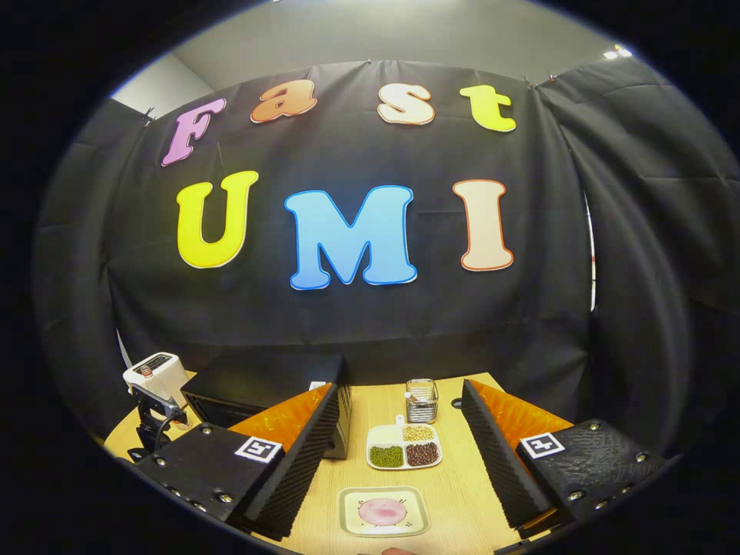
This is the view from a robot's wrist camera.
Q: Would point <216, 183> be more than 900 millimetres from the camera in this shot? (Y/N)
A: N
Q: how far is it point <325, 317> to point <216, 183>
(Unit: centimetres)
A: 58.2 centimetres
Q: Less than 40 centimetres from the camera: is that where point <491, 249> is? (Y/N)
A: N
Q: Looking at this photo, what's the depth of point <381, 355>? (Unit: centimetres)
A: 67.7 centimetres
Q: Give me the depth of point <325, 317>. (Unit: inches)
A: 26.1 inches
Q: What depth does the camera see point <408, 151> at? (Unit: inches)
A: 23.5 inches
